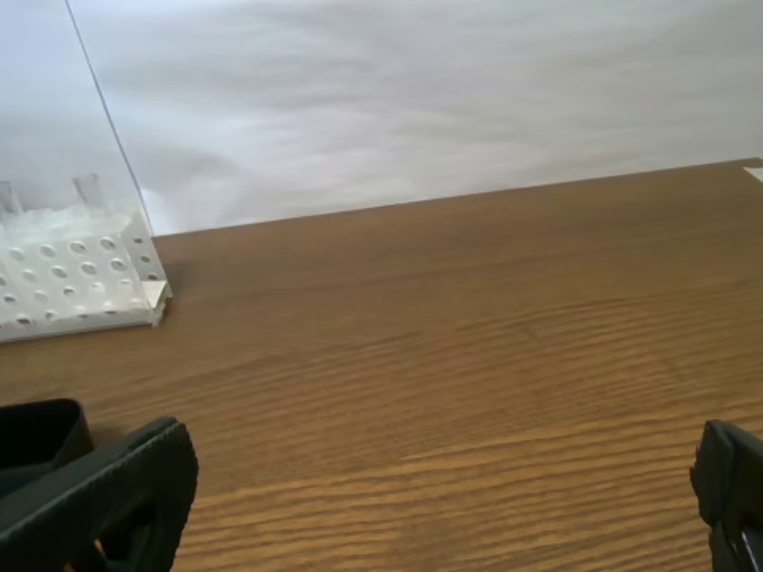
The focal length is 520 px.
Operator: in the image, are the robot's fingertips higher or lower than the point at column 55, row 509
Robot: higher
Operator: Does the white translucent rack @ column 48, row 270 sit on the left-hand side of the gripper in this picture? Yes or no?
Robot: yes
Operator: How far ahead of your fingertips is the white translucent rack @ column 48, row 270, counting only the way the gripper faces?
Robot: 0.262 meters
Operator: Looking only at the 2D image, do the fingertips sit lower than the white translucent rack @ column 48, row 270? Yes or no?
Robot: yes
